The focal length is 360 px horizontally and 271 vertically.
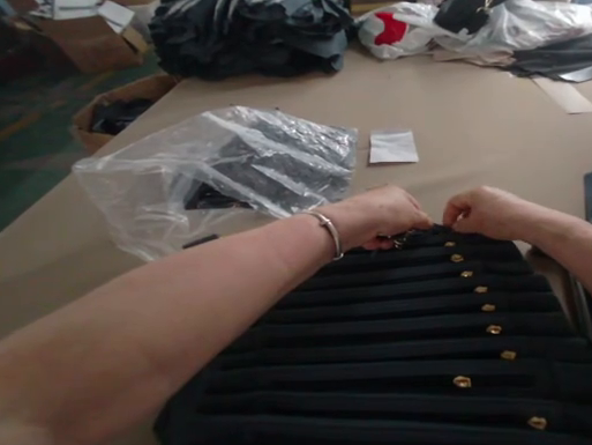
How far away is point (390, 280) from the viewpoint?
35.8cm

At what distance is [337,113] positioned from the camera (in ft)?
2.122

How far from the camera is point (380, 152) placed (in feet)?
1.798

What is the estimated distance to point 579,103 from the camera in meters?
0.538

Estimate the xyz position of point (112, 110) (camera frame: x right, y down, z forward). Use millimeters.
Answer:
(-549, -464, 1221)

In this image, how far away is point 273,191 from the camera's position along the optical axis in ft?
1.290

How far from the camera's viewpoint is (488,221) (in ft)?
1.045

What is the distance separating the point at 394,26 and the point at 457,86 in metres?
0.285

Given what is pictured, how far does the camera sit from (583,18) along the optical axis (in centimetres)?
62.0

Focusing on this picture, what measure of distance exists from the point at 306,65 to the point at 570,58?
1.991ft

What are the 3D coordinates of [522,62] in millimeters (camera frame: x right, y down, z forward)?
(494, -465, 644)

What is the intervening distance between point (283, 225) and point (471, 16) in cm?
82.6

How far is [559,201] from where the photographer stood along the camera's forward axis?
41.8cm

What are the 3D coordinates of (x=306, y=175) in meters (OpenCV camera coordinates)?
(0.012, -0.076, 0.447)

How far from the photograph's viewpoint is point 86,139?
1104mm
